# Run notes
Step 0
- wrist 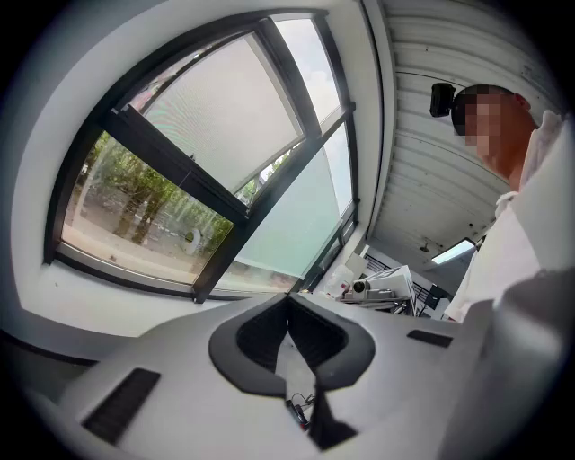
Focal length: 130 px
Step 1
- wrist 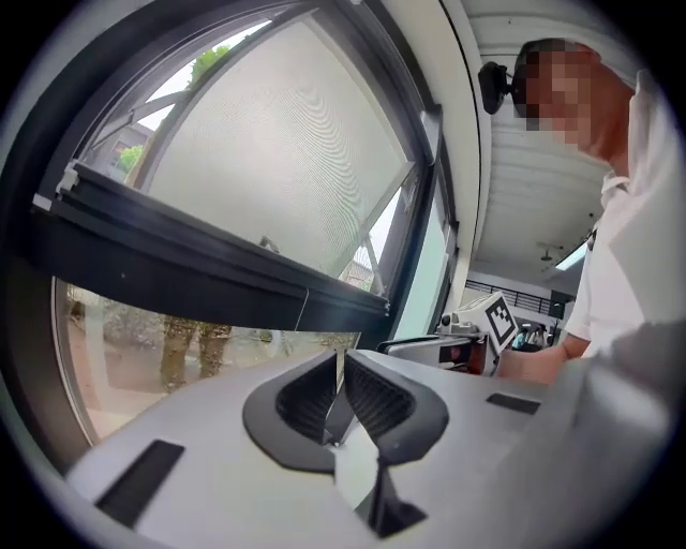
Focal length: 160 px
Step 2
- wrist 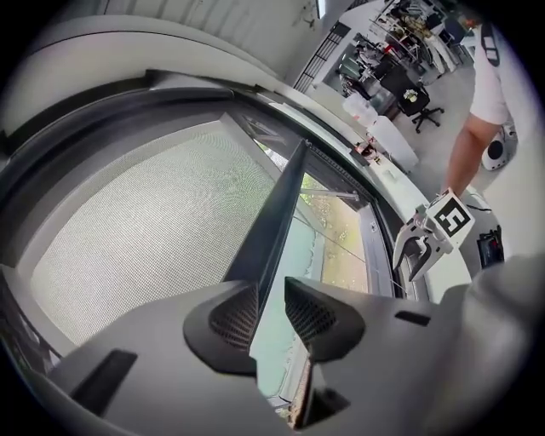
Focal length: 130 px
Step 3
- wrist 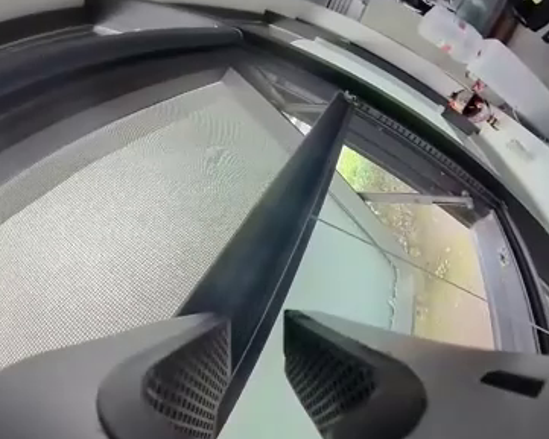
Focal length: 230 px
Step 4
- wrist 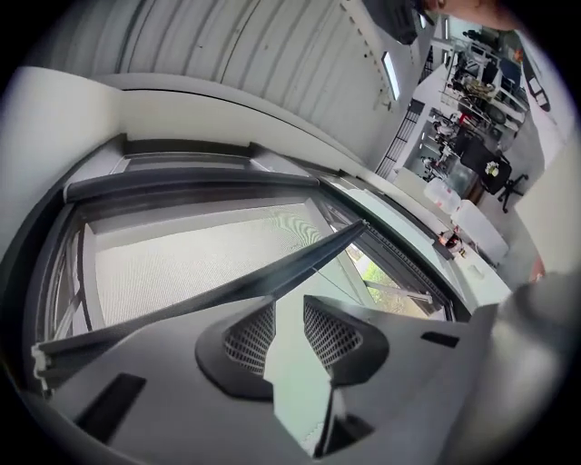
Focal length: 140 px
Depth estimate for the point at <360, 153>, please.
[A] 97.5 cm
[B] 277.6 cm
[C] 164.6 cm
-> B
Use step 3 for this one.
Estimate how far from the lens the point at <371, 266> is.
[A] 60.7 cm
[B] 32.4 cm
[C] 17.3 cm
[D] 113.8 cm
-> A
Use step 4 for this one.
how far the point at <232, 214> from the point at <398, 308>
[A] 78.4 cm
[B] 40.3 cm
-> A
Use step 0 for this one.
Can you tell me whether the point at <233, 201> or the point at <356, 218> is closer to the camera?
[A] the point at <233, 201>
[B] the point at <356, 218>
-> A
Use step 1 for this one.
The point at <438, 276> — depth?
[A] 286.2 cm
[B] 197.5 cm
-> B
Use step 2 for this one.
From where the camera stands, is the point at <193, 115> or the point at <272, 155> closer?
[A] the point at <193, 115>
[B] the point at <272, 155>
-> A
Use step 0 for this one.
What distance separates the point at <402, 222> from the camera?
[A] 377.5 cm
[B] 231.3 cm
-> B
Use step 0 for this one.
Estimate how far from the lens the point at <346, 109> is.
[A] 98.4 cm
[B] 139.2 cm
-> A
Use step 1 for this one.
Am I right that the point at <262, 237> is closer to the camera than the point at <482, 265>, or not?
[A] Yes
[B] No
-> A
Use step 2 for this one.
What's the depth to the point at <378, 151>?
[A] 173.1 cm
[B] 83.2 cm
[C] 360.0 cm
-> A
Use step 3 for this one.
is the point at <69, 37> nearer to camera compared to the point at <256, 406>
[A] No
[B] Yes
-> A
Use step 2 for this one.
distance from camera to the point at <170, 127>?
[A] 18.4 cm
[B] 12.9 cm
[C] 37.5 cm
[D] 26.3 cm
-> D
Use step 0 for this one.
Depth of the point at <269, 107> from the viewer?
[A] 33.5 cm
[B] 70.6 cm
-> B
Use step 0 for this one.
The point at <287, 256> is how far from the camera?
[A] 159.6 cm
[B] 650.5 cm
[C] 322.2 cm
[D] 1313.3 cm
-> A
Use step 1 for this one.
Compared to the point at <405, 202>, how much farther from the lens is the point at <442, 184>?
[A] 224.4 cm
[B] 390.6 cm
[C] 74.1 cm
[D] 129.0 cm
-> C
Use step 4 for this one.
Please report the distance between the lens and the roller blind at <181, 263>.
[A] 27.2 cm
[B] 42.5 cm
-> A
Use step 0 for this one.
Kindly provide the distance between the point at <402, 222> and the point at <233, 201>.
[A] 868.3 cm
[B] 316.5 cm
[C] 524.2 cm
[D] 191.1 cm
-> B
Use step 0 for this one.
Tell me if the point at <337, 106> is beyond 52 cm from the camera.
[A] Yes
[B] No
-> A
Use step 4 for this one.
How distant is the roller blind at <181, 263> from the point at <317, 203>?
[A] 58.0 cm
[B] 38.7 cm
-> A
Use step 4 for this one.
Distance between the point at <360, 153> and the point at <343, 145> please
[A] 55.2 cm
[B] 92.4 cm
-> B
